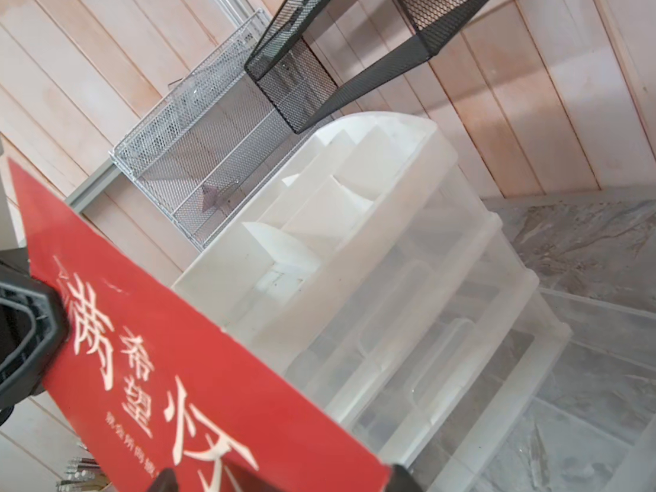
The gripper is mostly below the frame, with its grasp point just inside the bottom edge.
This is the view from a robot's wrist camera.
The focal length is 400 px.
### For alignment with the red postcard, is a rightward move of the end effector required? True or false?
false

### How far must the jaws travel forward to reach the level of the red postcard? (in millimetres) No need to be exact.
20

